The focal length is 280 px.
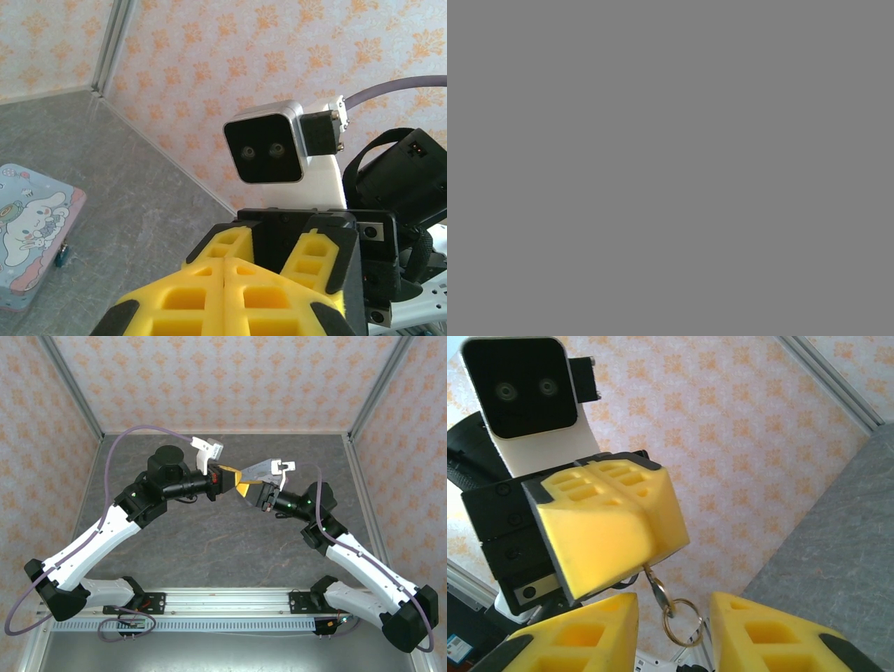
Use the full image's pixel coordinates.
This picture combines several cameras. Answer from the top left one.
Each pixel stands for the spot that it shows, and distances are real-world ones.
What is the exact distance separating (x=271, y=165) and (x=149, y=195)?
1.660 ft

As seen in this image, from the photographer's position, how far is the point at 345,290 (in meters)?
0.097

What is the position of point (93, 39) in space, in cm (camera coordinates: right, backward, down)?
(-33.6, -72.5, -34.5)

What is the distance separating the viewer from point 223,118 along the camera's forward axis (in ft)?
2.378

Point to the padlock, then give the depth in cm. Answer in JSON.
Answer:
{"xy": [61, 255], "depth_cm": 41.3}

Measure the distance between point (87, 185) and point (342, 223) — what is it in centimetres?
53.9

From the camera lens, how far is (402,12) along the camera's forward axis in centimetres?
49.3

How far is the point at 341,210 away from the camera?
0.503 ft

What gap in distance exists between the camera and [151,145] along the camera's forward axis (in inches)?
29.27

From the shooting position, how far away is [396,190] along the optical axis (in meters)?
0.190

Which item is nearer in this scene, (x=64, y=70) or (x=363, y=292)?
(x=363, y=292)

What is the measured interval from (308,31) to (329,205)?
0.523 metres

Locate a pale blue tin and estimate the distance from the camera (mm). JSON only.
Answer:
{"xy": [32, 224], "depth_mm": 378}

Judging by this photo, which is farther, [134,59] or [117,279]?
[134,59]

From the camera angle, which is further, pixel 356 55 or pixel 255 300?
pixel 356 55

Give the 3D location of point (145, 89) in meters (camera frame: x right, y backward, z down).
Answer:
(-0.215, -0.793, -0.229)

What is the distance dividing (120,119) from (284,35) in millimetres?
473

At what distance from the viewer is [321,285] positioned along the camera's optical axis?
0.327 feet

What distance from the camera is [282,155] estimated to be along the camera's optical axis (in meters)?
0.151
